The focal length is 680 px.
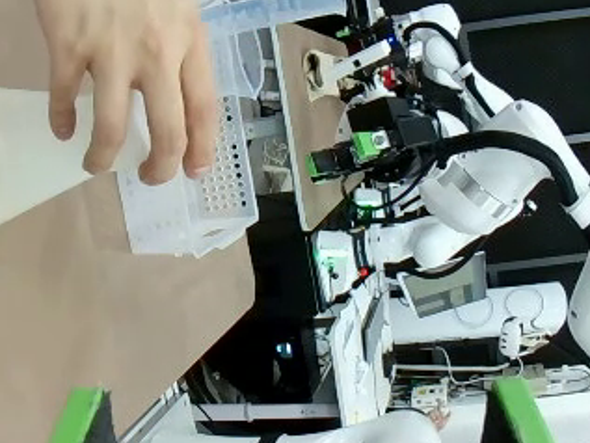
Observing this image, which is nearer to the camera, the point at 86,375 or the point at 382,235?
the point at 86,375

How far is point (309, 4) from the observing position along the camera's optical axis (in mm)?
608

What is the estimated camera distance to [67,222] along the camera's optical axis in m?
0.562

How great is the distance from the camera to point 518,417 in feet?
0.416

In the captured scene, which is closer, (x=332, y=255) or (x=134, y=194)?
(x=134, y=194)

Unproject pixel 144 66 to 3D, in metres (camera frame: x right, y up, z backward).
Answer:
(-0.080, 0.082, -0.343)

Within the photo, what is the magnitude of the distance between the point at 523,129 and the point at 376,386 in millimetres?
1845

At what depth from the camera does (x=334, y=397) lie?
2092 millimetres

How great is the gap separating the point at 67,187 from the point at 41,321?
0.399 ft

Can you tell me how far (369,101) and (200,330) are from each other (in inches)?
13.25

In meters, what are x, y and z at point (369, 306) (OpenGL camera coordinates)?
(0.263, -0.300, -2.363)

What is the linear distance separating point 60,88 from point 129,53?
4.2 centimetres

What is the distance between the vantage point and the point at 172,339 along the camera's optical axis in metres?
0.730

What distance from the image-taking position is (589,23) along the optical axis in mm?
4160

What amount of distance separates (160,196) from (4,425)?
0.902 ft

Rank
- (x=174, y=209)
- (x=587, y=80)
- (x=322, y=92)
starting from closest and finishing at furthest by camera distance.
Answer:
(x=174, y=209) < (x=322, y=92) < (x=587, y=80)

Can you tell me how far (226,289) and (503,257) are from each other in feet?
13.218

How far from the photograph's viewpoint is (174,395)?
0.986 metres

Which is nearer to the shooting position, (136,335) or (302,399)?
(136,335)

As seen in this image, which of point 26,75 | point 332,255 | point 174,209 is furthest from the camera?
point 332,255

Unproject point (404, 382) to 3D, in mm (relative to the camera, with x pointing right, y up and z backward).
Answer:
(780, -1148, -4670)

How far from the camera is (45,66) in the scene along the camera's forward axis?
1.809 feet

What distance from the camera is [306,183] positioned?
1.937 meters
